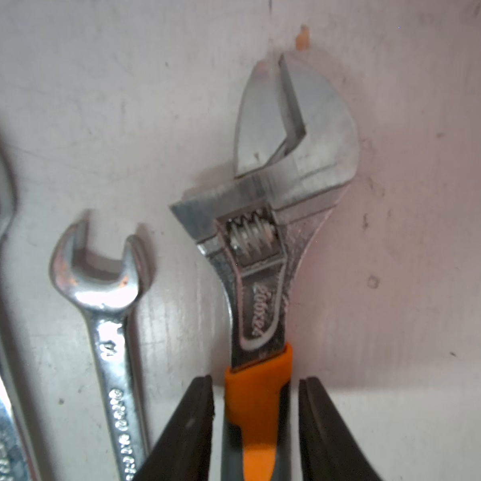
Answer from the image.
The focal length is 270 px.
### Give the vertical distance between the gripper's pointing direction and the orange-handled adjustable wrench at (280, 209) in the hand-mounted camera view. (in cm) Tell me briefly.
Roughly 6.0 cm up.

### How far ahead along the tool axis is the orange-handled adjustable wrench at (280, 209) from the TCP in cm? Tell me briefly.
About 1.3 cm, forward only.

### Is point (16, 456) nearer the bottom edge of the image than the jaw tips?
Yes.

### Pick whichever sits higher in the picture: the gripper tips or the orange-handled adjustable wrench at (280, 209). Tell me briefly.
In the picture, the orange-handled adjustable wrench at (280, 209) appears higher than the gripper tips.

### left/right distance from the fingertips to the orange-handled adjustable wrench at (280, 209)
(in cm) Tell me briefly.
Approximately 0.5 cm to the right.

